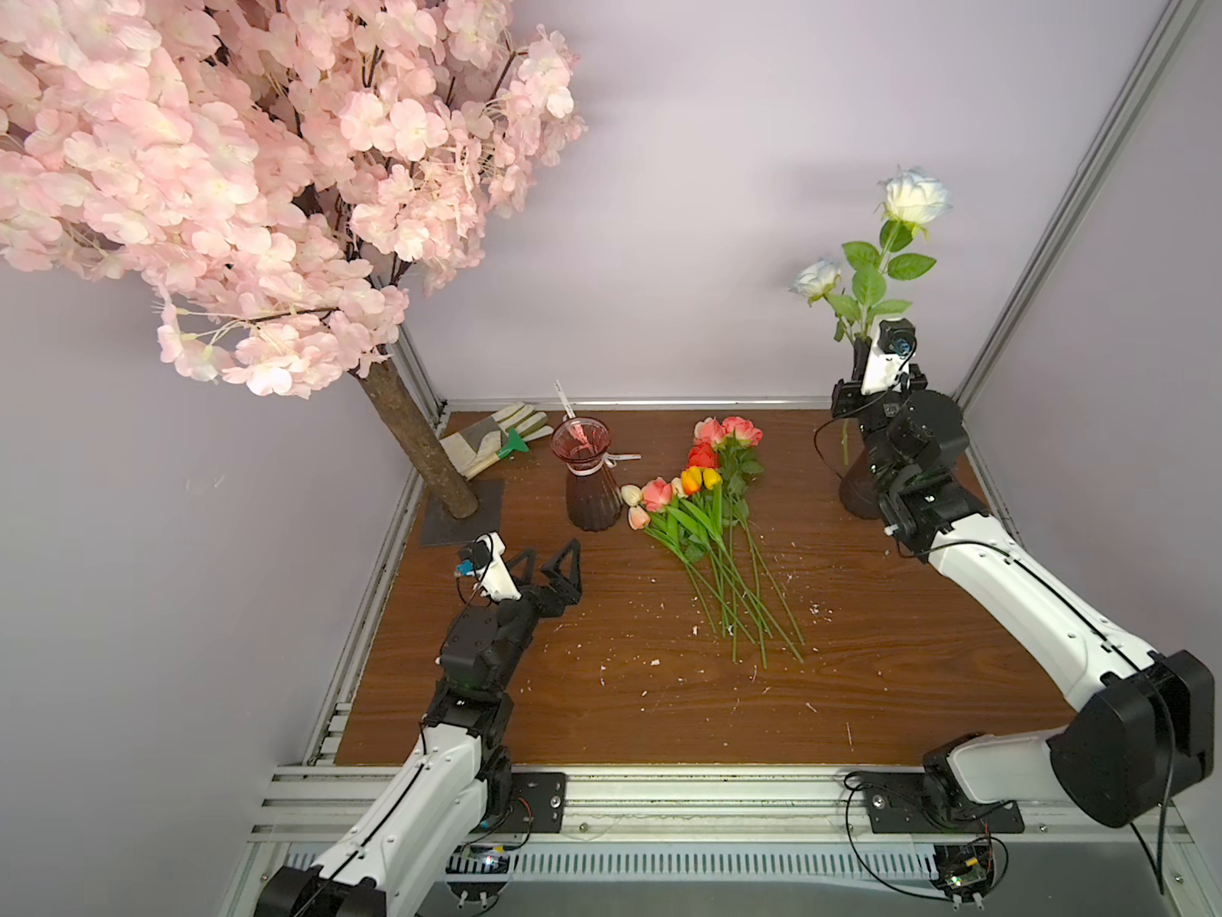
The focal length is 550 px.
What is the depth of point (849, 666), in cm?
87.1
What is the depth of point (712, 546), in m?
0.98
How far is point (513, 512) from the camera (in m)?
1.07
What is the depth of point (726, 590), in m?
0.94
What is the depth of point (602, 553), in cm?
101.1
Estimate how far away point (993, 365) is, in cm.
113.7
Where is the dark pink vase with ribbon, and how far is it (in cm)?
(594, 500), 96.5 cm
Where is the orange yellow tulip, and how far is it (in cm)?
(696, 480), 105.1 cm
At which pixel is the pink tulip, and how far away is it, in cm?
(657, 493), 103.0 cm
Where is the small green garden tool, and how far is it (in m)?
(515, 442), 1.128 m
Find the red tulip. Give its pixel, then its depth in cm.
(705, 455), 108.2 cm
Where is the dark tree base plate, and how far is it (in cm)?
(439, 529), 104.4 cm
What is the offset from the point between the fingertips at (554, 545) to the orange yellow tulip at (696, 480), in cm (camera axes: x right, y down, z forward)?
22.1, -8.3, 24.2
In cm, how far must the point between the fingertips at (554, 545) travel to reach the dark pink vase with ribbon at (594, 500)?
16.8
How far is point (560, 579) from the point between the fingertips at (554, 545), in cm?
10.0
